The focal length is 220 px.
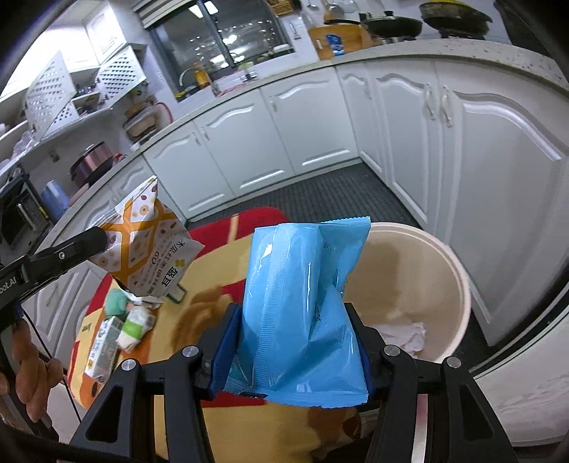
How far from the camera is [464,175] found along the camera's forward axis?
0.389m

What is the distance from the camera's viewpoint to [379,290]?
1.435 ft

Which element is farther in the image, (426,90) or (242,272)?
(426,90)

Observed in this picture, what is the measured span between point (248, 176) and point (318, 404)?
1.491 meters

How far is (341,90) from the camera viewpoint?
40.21 inches

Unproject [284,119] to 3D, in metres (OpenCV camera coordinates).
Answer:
(-0.010, -0.807, 1.151)

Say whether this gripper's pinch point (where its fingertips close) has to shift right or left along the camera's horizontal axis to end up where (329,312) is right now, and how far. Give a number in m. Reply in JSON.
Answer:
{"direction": "right", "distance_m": 0.018}

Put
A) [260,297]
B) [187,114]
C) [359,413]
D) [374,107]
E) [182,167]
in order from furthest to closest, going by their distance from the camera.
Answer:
[182,167] > [187,114] > [374,107] > [359,413] > [260,297]

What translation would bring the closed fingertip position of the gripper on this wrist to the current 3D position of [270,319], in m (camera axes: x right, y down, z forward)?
(-0.008, -0.007, -0.035)

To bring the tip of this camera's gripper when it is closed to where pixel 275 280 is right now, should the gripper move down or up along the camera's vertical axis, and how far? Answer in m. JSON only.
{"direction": "up", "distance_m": 0.024}

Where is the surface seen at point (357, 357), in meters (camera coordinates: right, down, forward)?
(0.027, 0.040, 0.075)

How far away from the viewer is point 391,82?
511 mm

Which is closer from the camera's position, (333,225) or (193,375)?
(193,375)

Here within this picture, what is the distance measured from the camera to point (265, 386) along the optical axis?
0.269ft

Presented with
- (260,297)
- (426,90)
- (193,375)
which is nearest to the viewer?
(193,375)

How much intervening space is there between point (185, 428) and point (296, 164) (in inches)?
58.46

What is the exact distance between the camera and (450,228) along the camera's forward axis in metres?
0.550

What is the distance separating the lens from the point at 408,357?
66 millimetres

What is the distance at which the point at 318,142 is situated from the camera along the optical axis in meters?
1.272

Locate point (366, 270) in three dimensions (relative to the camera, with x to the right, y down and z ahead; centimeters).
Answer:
(15.7, 3.5, 40.5)

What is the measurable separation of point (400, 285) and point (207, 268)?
1.193ft

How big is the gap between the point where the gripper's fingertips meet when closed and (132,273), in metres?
0.120

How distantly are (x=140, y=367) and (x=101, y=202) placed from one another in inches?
47.15

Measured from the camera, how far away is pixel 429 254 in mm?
298

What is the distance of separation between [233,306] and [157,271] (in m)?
0.098

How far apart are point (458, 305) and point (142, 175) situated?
1.624 m
